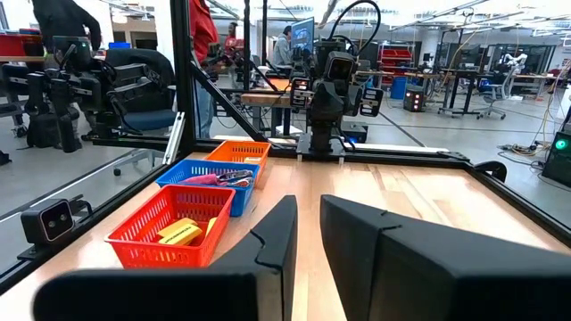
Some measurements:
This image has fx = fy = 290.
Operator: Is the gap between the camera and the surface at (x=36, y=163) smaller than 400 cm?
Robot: Yes.
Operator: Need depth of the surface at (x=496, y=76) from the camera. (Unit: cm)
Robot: About 471.0 cm.
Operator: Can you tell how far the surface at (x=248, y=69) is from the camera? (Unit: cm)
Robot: About 206.7 cm.
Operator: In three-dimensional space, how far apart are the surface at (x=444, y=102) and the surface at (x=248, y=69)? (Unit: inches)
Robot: About 179.9 in.
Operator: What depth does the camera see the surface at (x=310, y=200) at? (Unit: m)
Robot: About 0.541 m.
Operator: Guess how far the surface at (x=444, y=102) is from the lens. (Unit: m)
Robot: About 5.300 m.
